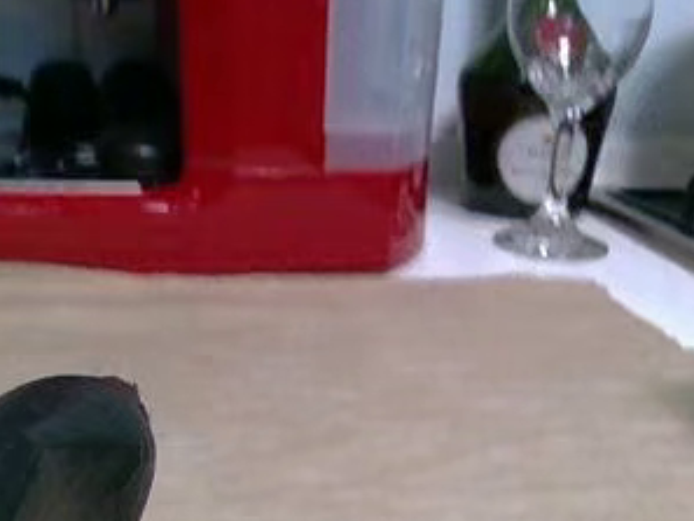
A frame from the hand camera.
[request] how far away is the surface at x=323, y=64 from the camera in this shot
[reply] About 451 mm from the camera.
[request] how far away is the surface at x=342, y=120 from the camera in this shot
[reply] About 461 mm from the camera.
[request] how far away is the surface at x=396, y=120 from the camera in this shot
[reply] About 478 mm from the camera.
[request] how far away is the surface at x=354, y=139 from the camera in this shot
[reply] About 466 mm from the camera.
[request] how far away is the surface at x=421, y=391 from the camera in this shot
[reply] About 337 mm from the camera.
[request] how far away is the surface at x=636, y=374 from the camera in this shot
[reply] About 362 mm from the camera.
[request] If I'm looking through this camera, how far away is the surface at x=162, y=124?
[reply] It's about 482 mm away.
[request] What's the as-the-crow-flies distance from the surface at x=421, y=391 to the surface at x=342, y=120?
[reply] Approximately 171 mm.
